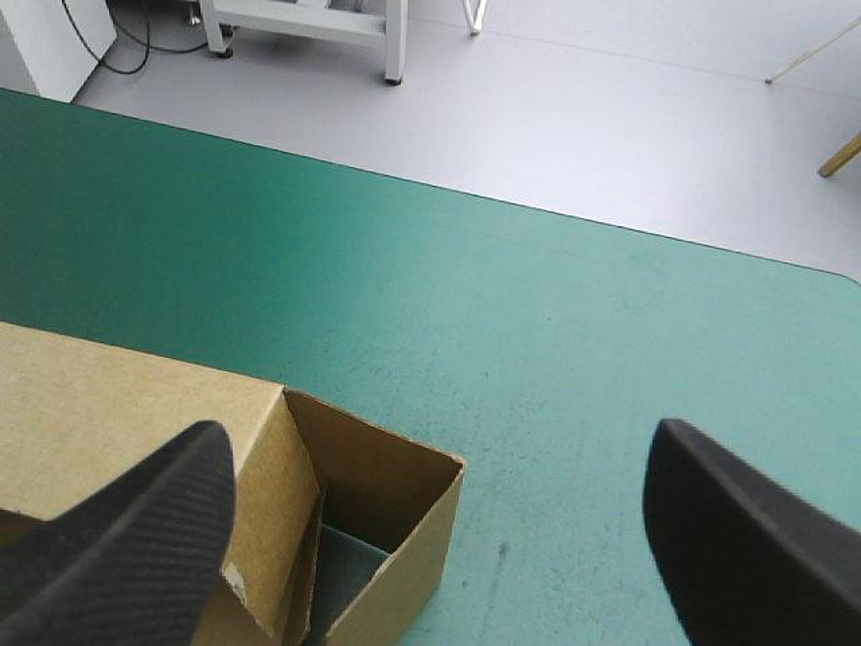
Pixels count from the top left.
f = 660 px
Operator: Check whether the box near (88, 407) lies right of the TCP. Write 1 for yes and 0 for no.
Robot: 0
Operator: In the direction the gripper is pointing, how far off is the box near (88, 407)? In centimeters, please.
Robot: 18.4
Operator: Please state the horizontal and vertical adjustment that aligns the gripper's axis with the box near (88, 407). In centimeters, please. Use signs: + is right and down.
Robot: (-16.9, 9.6)
